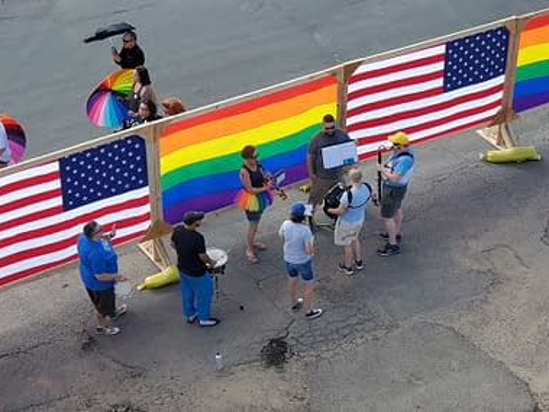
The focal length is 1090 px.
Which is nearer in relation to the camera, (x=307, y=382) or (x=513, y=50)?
(x=307, y=382)

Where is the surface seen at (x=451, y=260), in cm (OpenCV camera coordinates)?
(213, 65, 1306)

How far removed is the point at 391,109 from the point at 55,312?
192 inches

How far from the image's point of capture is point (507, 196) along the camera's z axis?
14.2 metres

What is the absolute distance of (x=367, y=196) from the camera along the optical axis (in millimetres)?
12072

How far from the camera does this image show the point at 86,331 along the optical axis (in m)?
12.1

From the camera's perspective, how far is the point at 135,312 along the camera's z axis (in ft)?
40.7

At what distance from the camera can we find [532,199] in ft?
46.4

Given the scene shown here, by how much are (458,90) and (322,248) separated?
113 inches

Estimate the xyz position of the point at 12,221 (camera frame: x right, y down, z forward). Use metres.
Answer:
(-2.79, 0.16, 11.62)

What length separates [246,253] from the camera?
13.3 metres

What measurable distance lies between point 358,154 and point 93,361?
4395 millimetres

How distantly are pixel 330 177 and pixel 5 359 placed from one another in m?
4.32

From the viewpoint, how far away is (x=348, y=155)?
42.6ft

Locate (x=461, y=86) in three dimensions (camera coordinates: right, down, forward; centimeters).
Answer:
(245, -157, 1422)

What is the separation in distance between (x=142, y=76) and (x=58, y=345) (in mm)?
3886

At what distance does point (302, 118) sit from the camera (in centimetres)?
1312

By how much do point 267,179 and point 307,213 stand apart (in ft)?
4.28

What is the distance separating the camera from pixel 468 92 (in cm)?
1433
